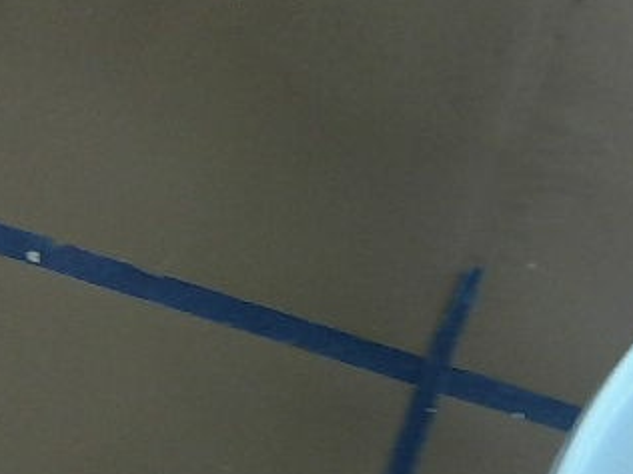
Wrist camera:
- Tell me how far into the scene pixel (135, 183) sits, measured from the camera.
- 31.8 centimeters
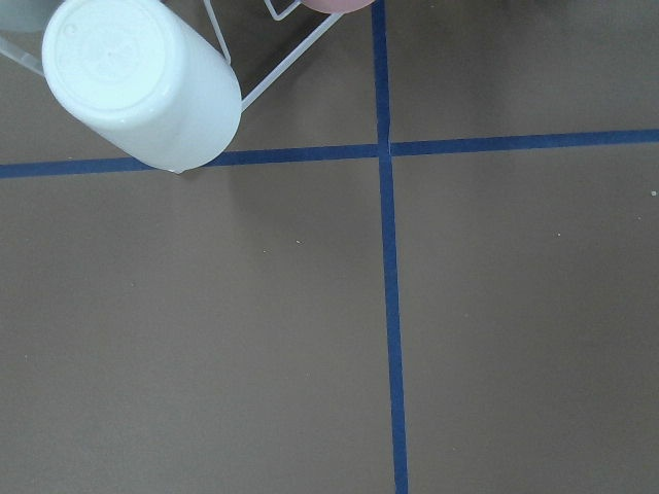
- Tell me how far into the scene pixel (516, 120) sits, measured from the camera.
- 34.9 centimeters
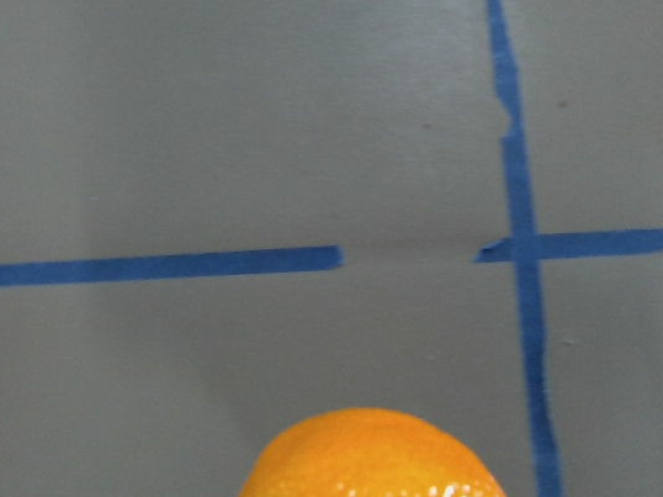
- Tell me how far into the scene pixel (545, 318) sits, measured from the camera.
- 22.5 centimeters
